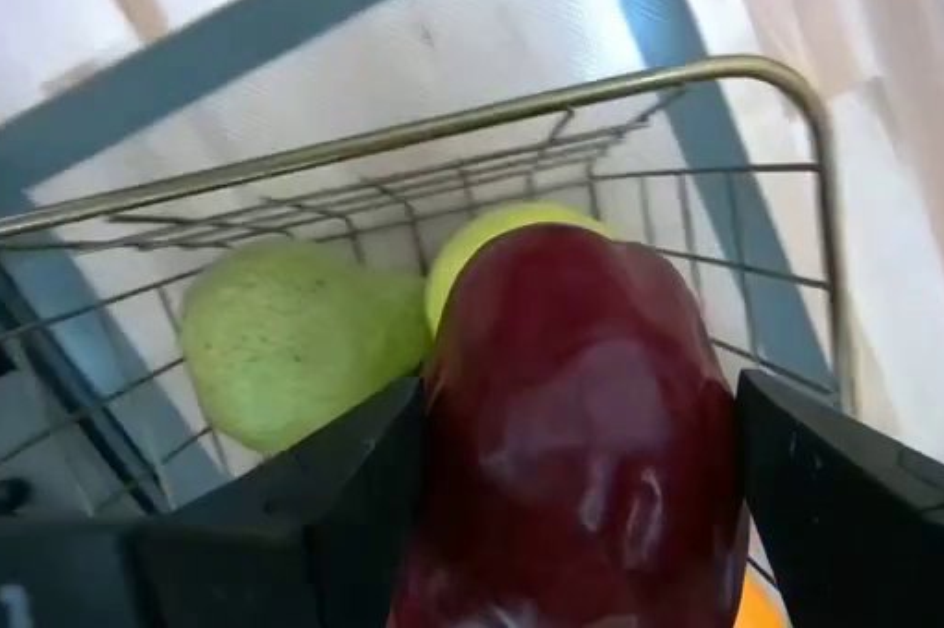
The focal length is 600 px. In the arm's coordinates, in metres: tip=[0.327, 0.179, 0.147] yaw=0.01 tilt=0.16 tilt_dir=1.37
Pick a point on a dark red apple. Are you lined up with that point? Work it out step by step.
Dark red apple: at (584, 523)
Spot straight below the gripper: (572, 401)
Error right in the image ≈ -0.001 m
Error up in the image ≈ -0.009 m
Image right, in the arm's axes = (cos(yaw), sin(yaw)) = (cos(0.01), sin(0.01)) = (1.000, 0.010)
Image up, in the arm's axes = (-sin(yaw), cos(yaw)) = (-0.010, 1.000)
Move = error right × image right + error up × image up = -0.001 × (1.000, 0.010) + (-0.009) × (-0.010, 1.000) = (-0.001, -0.009) m
Goal = tip + move = (0.327, 0.179) + (-0.001, -0.009) = (0.326, 0.170) m
Length of the move = √((-0.001)² + (-0.009)²) = 0.009 m
Lined up (within 0.02 m)? 0.009 < 0.02, so yes
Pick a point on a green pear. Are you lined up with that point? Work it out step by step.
Green pear: at (305, 331)
Spot straight below the gripper: (572, 401)
Error right in the image ≈ -0.073 m
Error up in the image ≈ -0.007 m, ignoring height (the point only appears above the landing spot because of the viewpoint)
Image right, in the arm's axes = (cos(yaw), sin(yaw)) = (cos(0.01), sin(0.01)) = (1.000, 0.010)
Image up, in the arm's axes = (-sin(yaw), cos(yaw)) = (-0.010, 1.000)
Move = error right × image right + error up × image up = -0.073 × (1.000, 0.010) + (-0.007) × (-0.010, 1.000) = (-0.073, -0.008) m
Goal = tip + move = (0.327, 0.179) + (-0.073, -0.008) = (0.254, 0.171) m
Length of the move = √((-0.073)² + (-0.008)²) = 0.073 m
Lined up (within 0.02 m)? 0.073 ≥ 0.02, so no
